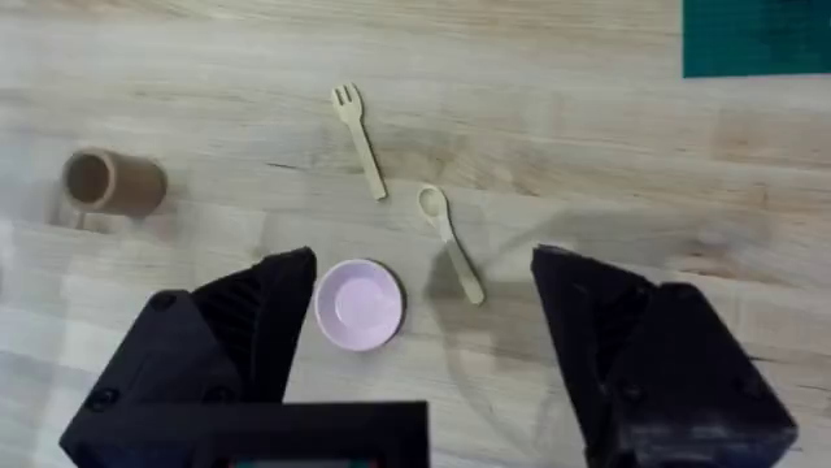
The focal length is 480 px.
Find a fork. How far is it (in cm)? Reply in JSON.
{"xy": [351, 111], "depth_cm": 43.5}
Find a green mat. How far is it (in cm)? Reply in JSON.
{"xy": [756, 37], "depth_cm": 37.5}
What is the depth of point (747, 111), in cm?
37.4
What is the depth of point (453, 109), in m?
0.419
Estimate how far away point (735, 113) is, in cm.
37.6
